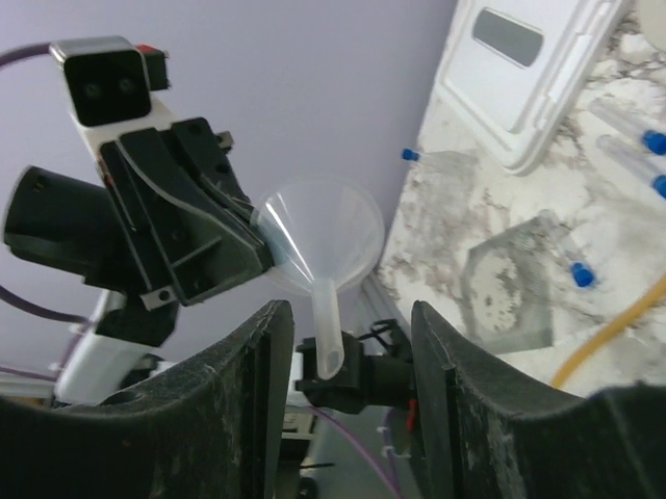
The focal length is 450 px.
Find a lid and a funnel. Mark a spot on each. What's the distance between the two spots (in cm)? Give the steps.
Lid: at (524, 46), depth ≈ 44.9 cm
Funnel: at (319, 217), depth ≈ 19.2 cm
Offset in the image plane ≈ 26.2 cm
Depth offset = 44.9 − 19.2 = 25.7 cm
Total distance = √(offset in the image plane² + depth offset²) = √(26.2² + 25.7²) = 36.7 cm
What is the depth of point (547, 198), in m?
0.403
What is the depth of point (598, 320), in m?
0.329
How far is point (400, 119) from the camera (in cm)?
75.1
